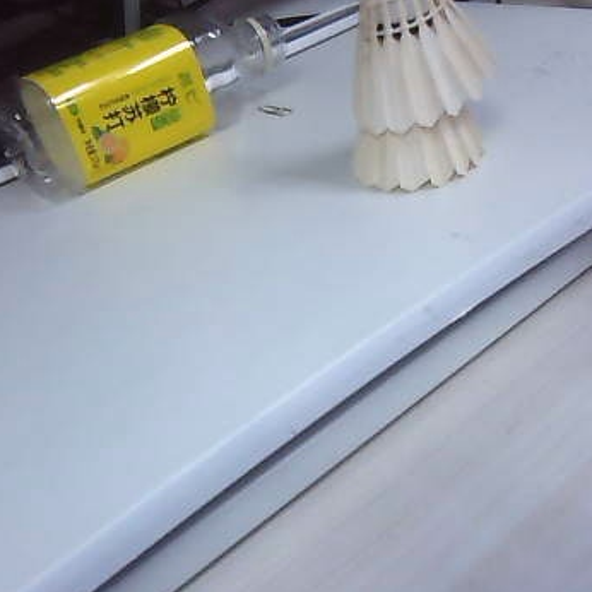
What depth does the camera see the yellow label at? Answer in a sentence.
The estimated depth of the yellow label from the camera is 40.8 centimeters.
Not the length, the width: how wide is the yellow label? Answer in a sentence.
The true width of the yellow label is 8.1 centimeters.
